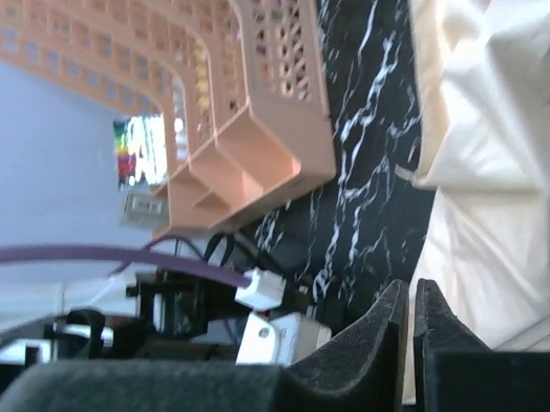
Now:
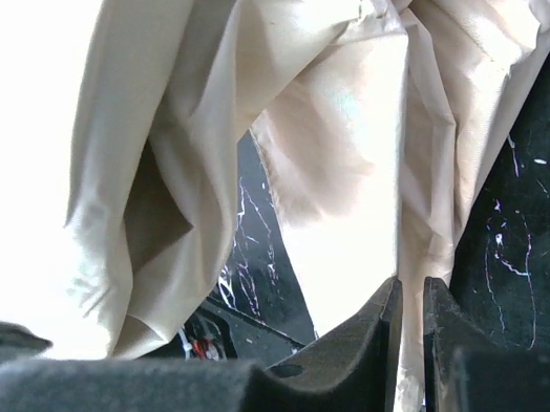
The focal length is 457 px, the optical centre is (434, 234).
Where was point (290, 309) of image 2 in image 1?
hidden
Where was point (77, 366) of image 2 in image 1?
on the gripper
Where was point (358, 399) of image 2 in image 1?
on the gripper
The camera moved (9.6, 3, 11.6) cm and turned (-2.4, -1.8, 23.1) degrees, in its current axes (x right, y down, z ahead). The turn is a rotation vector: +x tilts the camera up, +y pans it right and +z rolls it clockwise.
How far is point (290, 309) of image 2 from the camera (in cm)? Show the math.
In image 1: hidden, so can't triangulate
Estimated depth ~ 31.7 cm
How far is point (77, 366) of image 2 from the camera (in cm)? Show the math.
In image 1: it moves with the camera, so can't triangulate
Estimated depth ~ 3.3 cm
